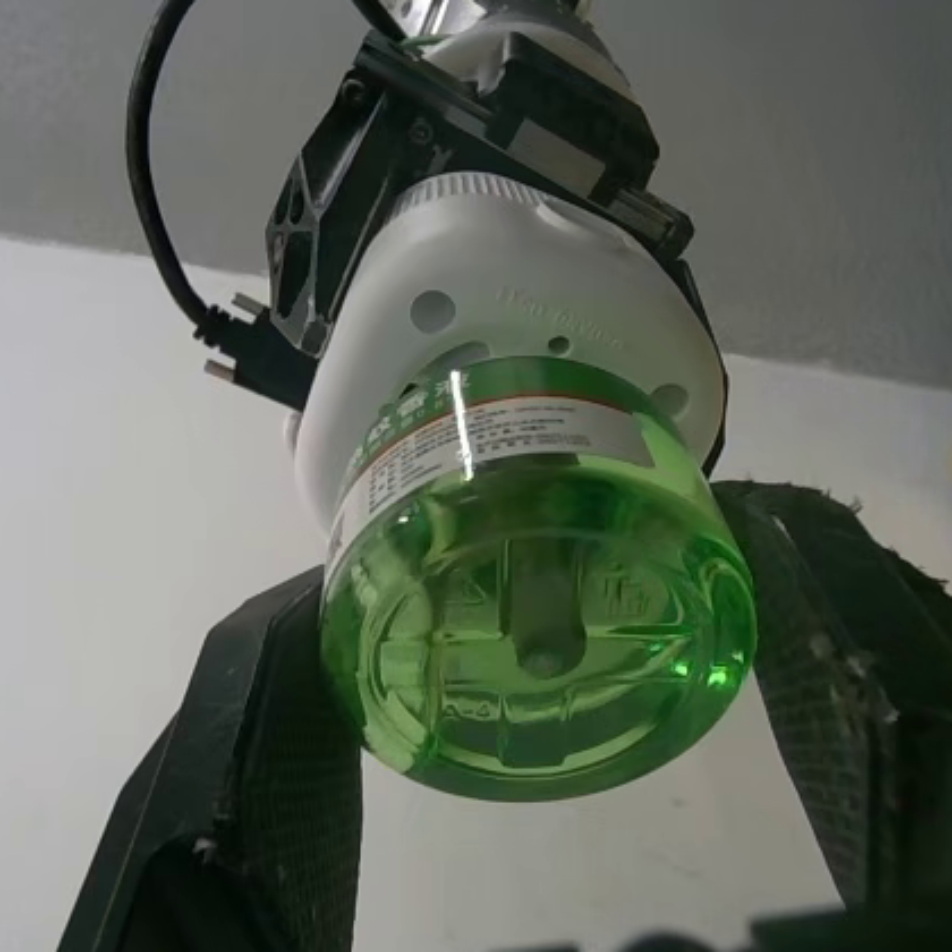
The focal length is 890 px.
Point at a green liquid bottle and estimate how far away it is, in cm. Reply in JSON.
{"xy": [542, 622], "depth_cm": 8.4}
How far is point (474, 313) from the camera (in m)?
0.11
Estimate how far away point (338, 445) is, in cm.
11.9
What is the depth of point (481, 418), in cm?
8.9
